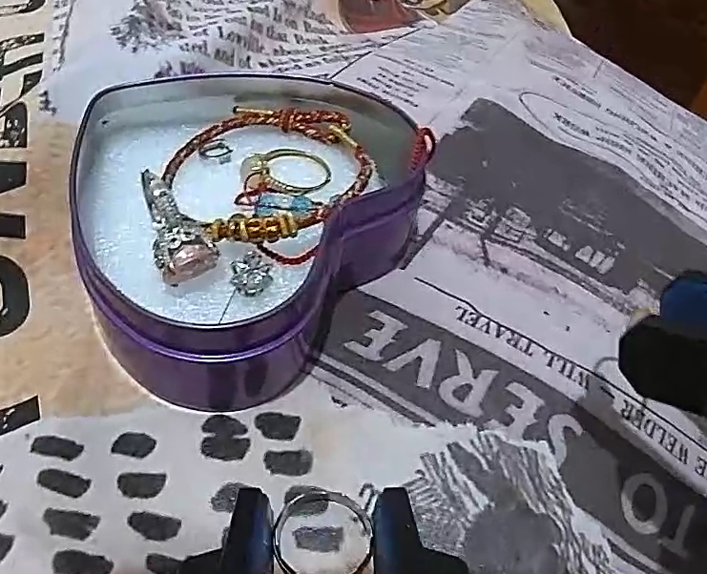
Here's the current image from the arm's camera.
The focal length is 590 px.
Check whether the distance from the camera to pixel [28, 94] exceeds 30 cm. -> no
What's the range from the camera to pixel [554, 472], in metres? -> Estimated at 0.129 m.
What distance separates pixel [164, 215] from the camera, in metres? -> It's 0.143 m away.
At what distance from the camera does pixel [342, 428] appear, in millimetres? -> It's 135 mm away.
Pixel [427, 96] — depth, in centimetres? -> Estimated at 22.5 cm.
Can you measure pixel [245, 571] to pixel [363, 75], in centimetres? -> Roughly 19.7 cm.
